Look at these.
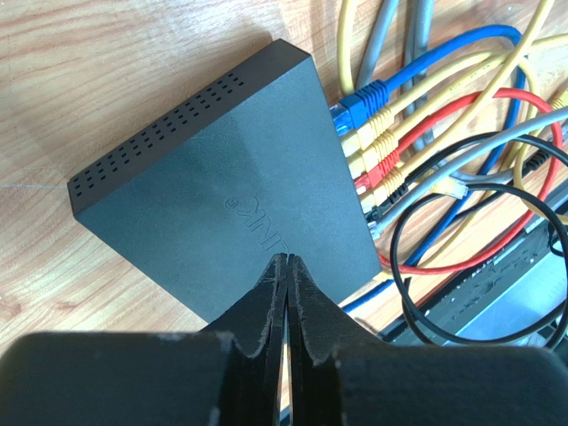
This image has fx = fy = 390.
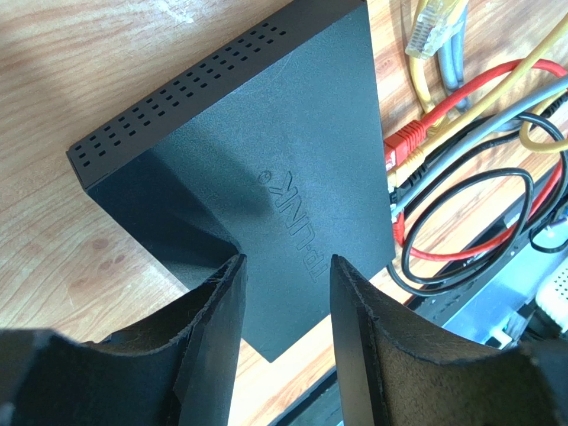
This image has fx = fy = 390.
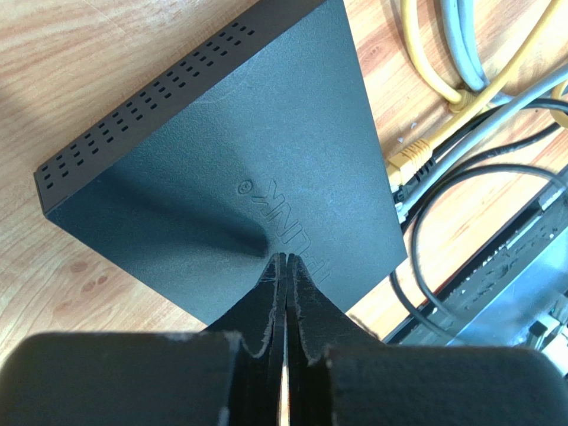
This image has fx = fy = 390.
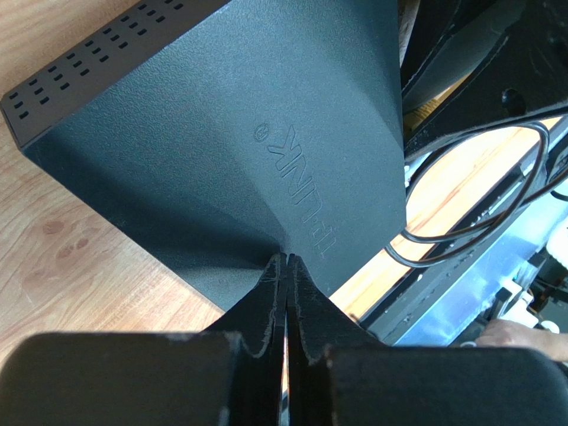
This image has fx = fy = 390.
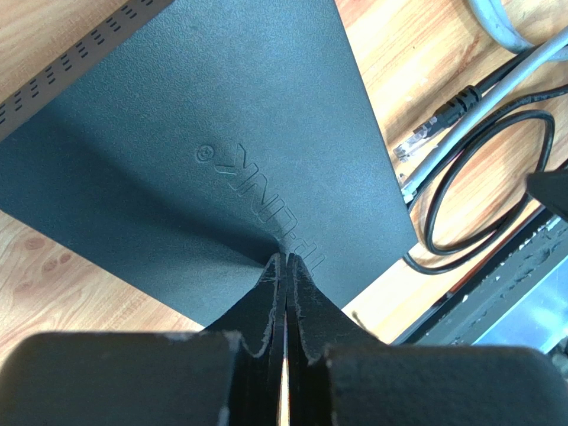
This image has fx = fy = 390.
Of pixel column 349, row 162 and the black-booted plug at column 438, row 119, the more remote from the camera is the black-booted plug at column 438, row 119.
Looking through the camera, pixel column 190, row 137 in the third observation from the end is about 4.2 inches away.
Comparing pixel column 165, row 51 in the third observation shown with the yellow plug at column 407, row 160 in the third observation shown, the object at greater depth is the yellow plug at column 407, row 160 in the third observation shown.
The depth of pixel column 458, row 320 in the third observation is 17.5 inches.
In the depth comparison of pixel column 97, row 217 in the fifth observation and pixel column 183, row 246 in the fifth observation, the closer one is pixel column 97, row 217 in the fifth observation.
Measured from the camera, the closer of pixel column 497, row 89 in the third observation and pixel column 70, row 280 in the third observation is pixel column 70, row 280 in the third observation.
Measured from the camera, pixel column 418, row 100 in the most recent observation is 7.1 inches away.
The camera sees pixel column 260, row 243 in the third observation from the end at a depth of 5.8 inches.
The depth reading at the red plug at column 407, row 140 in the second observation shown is 7.4 inches.
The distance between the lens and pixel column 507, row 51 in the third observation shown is 8.3 inches.
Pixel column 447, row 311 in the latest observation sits 13.9 inches from the camera.
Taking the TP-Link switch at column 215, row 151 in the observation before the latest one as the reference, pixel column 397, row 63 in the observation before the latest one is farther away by 0.9 inches.
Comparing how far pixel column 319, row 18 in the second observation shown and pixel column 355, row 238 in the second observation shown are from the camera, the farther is pixel column 355, row 238 in the second observation shown.
